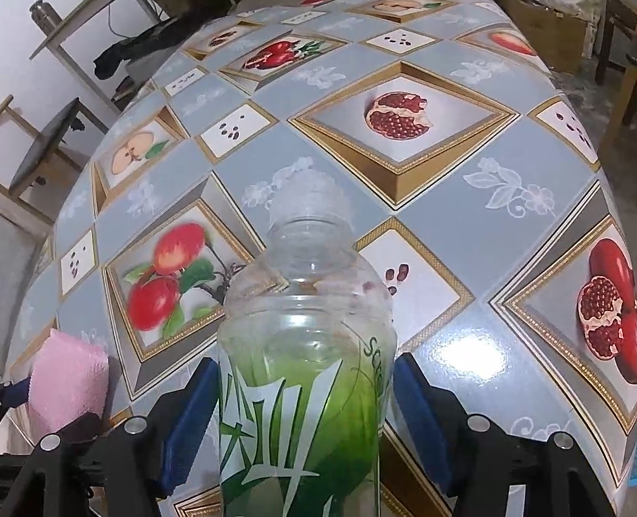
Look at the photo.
10 centimeters — is the spot at pixel (392,173) closer than that to the camera?
No

Please tell me the depth of the spot at pixel (491,312) as seen from the camera. Measure in centimeters. No need to be exact. Tell me briefly.
The spot at pixel (491,312) sits 14 centimeters from the camera.

Find the distance between the spot at pixel (489,58) and the camera. Measure in centimeters. No need to be exact. Tell me briefly.
The spot at pixel (489,58) lies at roughly 23 centimeters from the camera.

What's the camera depth reading for the spot at pixel (103,385) (centimeters)? No need to be exact. Tell me briefly.
The spot at pixel (103,385) appears at a camera distance of 17 centimeters.

